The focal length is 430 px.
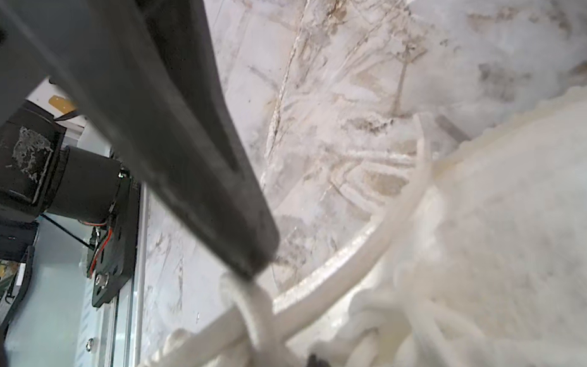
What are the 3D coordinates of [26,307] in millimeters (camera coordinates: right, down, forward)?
(-401, 169, 666)

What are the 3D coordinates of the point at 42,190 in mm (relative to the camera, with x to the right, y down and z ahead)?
(-222, 4, 383)

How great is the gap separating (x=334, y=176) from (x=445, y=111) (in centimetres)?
6.2

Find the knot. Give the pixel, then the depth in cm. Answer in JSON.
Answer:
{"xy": [257, 324], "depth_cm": 8.4}

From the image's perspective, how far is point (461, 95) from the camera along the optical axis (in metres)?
0.16

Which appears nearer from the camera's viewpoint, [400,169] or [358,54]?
[400,169]

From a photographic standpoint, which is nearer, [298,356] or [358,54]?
[298,356]

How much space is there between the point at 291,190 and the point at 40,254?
2.111 feet

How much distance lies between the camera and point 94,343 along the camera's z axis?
1.263ft

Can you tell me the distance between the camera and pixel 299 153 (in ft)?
0.76

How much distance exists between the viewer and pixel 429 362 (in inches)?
3.66

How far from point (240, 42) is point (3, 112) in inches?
9.81

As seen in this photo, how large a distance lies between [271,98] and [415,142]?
126 millimetres

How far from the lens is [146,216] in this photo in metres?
0.39

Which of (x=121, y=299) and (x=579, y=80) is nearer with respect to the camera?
(x=579, y=80)

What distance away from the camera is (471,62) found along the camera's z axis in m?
0.16

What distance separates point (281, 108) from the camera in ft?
0.85

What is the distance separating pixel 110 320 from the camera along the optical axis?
0.38m
